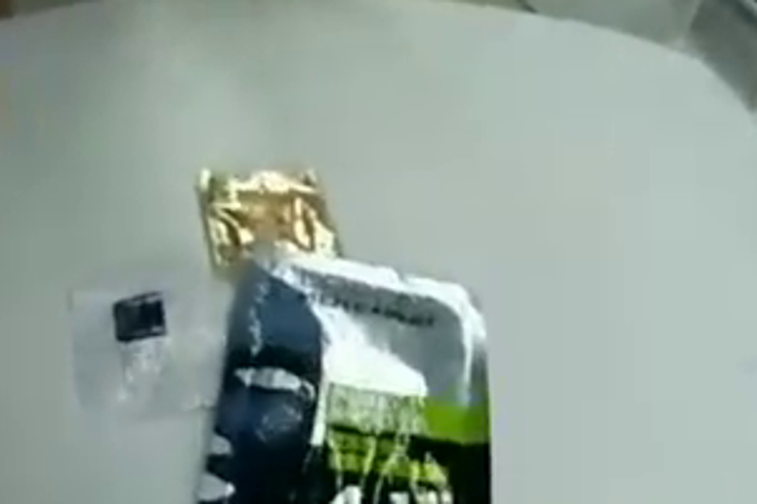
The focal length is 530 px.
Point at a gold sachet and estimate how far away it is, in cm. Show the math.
Position in the image: (266, 214)
Opposite edges: (200, 222), (327, 207)
Span in pixels = √((327 − 200)² + (222 − 207)²) = 128 px
Real span ≈ 6.6 cm
Distance = focal length × real span / span in pixels = 530 × 6.6 / 128 = 27.3 cm
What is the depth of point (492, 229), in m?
0.295
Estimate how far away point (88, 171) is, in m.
0.253
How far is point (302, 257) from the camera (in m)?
0.252
